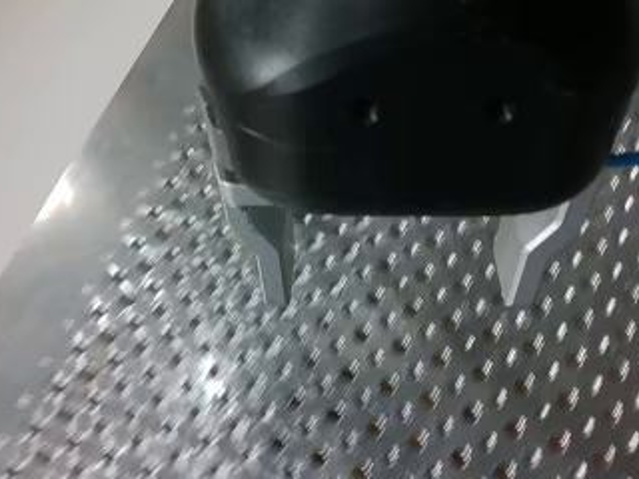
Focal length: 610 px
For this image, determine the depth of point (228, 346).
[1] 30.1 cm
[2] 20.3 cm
1
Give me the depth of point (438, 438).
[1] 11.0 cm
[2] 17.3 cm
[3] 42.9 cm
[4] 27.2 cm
4
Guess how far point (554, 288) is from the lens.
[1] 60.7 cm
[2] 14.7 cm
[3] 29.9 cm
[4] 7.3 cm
3
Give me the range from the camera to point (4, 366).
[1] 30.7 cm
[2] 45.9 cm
1
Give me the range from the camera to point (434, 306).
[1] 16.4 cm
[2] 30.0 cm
2
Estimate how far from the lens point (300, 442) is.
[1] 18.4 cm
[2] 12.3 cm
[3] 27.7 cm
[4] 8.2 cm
3
